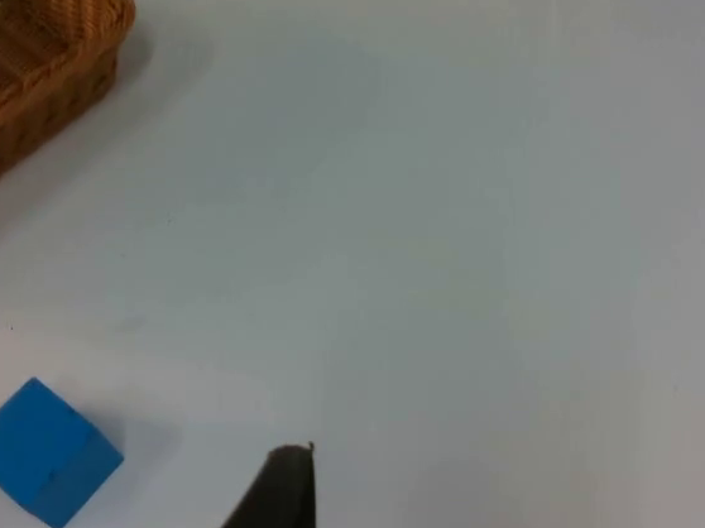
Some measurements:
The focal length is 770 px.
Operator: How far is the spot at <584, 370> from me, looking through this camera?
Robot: 44.7 cm, roughly.
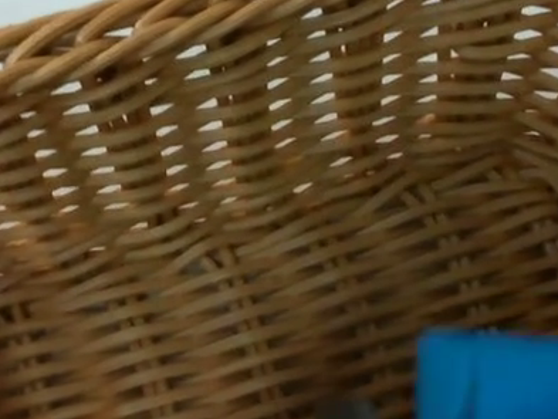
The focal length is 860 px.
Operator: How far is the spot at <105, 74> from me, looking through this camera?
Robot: 16.6 cm, roughly.
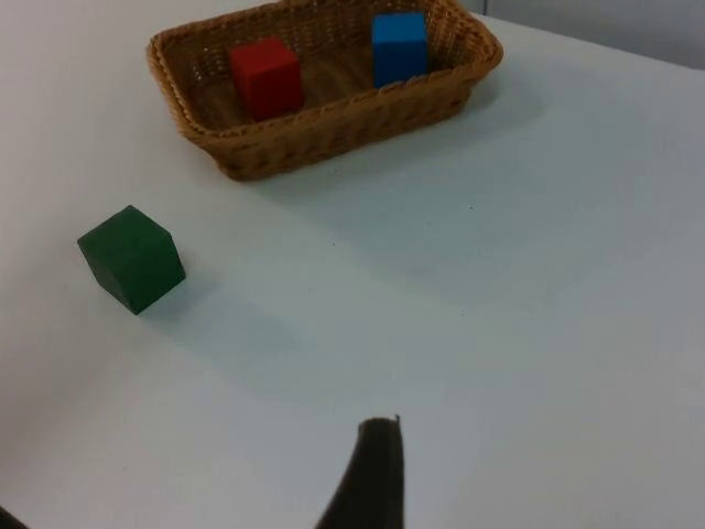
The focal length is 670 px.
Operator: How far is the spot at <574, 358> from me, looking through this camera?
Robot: 45.8 cm, roughly.
